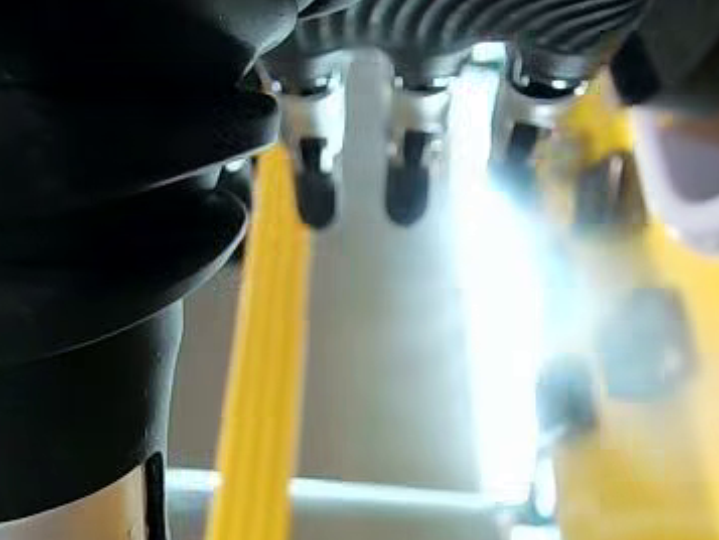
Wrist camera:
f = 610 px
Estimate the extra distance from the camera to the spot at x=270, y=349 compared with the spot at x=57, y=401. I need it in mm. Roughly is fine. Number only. 532
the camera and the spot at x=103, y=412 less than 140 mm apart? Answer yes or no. yes
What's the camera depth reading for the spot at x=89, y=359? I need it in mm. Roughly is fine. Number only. 68
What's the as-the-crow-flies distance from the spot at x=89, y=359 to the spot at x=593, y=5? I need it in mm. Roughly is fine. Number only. 88
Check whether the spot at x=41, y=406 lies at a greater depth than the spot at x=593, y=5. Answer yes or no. no
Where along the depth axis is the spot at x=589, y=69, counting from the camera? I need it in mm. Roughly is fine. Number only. 118
